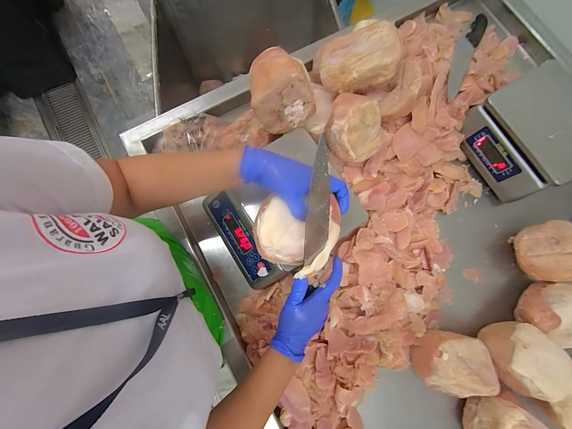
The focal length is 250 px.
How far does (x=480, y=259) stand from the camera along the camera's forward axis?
56.6cm

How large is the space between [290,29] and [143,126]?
92.8cm

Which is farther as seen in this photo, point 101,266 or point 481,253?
point 481,253

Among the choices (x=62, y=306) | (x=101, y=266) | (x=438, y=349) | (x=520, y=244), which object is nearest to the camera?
(x=62, y=306)

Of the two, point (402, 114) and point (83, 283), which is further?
point (402, 114)

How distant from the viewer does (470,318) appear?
0.530 meters

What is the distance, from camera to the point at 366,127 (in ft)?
1.621

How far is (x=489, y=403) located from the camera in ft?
1.529

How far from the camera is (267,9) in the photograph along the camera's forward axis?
3.368 feet

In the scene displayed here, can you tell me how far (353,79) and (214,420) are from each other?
59.9 centimetres

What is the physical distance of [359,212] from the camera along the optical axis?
1.472ft

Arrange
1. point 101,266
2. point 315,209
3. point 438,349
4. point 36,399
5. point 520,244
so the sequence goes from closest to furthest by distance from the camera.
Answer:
point 36,399, point 101,266, point 315,209, point 438,349, point 520,244

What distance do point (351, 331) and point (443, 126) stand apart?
489 millimetres

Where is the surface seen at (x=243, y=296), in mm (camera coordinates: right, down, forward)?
(-89, 173, 514)

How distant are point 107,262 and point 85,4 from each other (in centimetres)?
243.1

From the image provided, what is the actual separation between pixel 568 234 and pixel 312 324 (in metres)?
0.553

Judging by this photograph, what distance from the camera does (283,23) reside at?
1.092 metres

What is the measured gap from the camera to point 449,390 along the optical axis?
0.462 metres

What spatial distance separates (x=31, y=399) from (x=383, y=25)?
0.626 metres

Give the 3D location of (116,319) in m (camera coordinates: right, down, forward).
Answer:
(-0.144, 0.089, 0.208)

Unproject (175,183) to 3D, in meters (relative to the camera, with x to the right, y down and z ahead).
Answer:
(-0.151, -0.042, 0.334)

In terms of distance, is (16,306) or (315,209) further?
(315,209)

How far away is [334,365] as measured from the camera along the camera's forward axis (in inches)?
18.69
